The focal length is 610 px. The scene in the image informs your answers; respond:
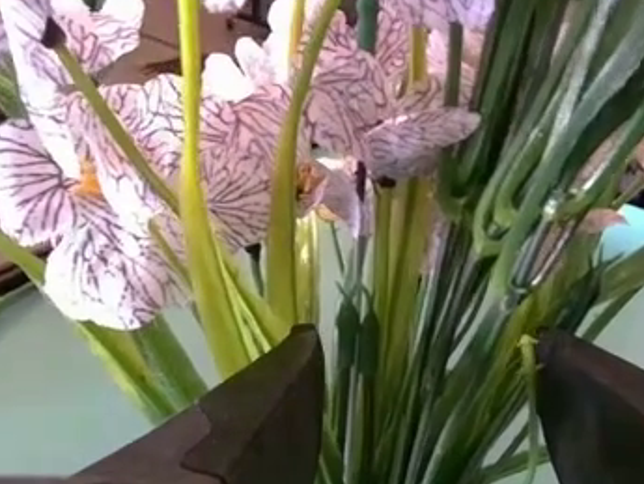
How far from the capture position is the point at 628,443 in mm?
70

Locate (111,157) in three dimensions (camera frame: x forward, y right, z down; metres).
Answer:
(0.105, -0.035, -0.014)

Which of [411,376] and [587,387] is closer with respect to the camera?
[587,387]

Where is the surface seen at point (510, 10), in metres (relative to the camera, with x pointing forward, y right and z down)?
(0.093, 0.030, -0.037)

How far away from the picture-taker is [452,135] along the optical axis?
0.326 feet

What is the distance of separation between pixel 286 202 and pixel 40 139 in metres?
0.044

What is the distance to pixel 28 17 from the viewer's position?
3.91 inches

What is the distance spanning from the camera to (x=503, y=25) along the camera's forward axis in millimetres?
94

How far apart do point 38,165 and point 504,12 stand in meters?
0.083

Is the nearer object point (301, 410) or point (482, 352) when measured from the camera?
point (301, 410)

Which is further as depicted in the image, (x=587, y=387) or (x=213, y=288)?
(x=213, y=288)

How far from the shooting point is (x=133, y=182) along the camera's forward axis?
0.106 meters

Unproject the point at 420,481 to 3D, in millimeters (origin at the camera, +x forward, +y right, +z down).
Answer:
(123, 21, 50)

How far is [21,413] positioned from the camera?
38.7 centimetres

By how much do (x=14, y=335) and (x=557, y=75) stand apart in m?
0.442

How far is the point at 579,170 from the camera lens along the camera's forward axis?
0.104 meters

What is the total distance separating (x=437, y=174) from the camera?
10.6 cm

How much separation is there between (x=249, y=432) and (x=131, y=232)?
0.176 feet

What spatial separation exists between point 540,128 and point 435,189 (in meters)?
0.021

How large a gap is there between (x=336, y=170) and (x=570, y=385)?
5.4 centimetres

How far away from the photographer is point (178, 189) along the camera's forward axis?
10.6 cm
